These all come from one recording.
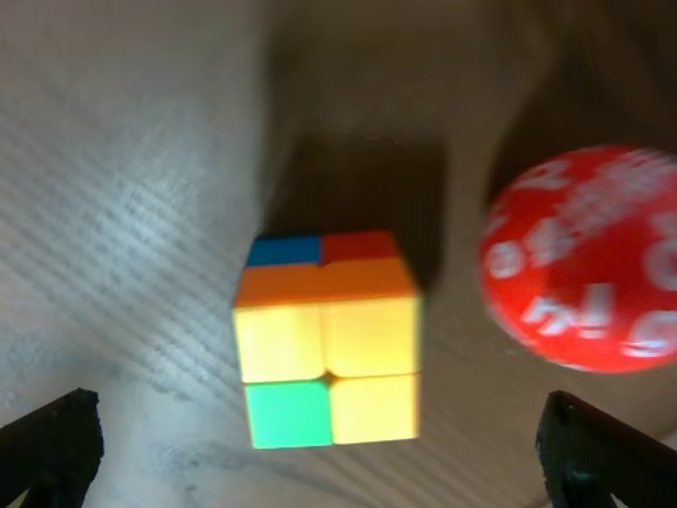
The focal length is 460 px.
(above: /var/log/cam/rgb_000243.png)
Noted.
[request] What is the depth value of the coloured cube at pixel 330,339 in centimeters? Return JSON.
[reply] {"answer_cm": 12.4}
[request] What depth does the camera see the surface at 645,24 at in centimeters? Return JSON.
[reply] {"answer_cm": 14.8}
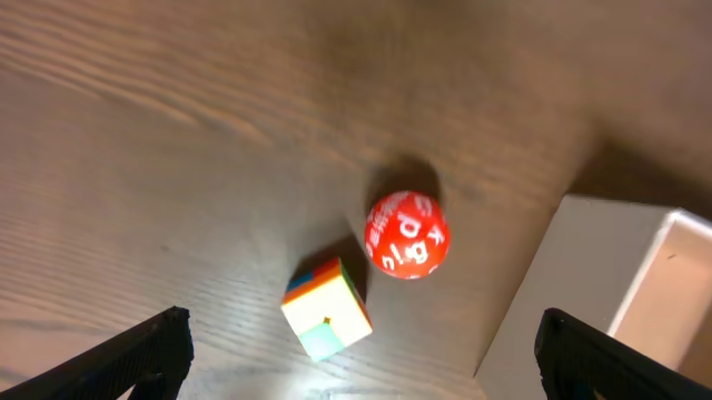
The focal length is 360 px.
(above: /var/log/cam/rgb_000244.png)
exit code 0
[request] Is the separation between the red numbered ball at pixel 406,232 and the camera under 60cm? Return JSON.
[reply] {"answer": true}
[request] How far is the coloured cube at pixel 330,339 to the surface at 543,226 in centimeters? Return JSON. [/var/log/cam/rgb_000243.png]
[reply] {"answer_cm": 6.3}
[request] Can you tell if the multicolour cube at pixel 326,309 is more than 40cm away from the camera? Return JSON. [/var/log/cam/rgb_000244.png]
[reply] {"answer": false}
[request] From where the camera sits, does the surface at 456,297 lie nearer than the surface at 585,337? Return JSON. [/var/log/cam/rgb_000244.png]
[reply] {"answer": false}
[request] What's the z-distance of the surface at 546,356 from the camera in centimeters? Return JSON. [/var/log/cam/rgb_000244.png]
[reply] {"answer_cm": 9.3}
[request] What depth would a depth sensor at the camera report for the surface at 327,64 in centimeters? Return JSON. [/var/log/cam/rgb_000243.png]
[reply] {"answer_cm": 14.5}
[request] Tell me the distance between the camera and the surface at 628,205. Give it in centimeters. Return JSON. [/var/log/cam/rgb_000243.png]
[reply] {"answer_cm": 11.3}
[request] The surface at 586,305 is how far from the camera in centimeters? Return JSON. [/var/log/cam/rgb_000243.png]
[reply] {"answer_cm": 11.5}
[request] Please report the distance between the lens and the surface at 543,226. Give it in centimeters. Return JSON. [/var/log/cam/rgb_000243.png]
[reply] {"answer_cm": 12.0}
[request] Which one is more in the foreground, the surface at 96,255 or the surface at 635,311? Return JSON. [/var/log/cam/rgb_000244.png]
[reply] {"answer": "surface at 96,255"}
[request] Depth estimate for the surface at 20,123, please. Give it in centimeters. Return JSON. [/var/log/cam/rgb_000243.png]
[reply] {"answer_cm": 14.4}
